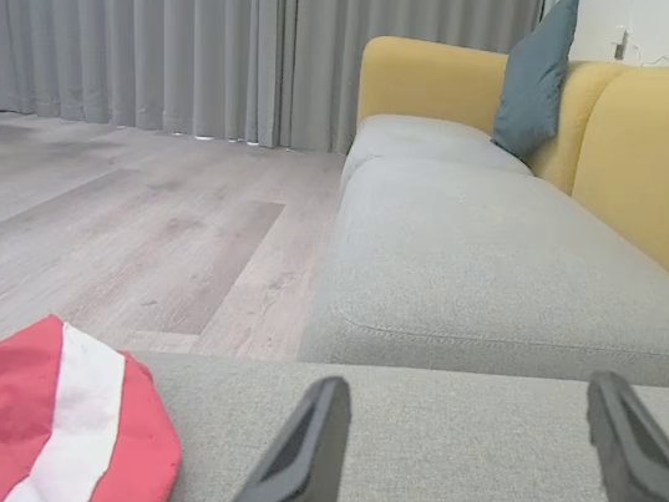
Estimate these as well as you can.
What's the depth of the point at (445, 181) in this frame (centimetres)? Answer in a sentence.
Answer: The estimated depth of the point at (445, 181) from the camera is 128.5 cm.
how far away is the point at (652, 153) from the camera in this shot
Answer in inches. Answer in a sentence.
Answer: Along the camera's viewing axis, the point at (652, 153) is 45.2 in out.
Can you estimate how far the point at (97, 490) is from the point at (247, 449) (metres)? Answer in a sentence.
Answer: The straight-line distance between the point at (247, 449) and the point at (97, 490) is 0.089 m.
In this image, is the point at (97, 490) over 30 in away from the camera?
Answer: no
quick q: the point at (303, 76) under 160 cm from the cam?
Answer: no
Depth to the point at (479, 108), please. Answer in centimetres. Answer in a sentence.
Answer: The point at (479, 108) is at a depth of 277.1 cm.
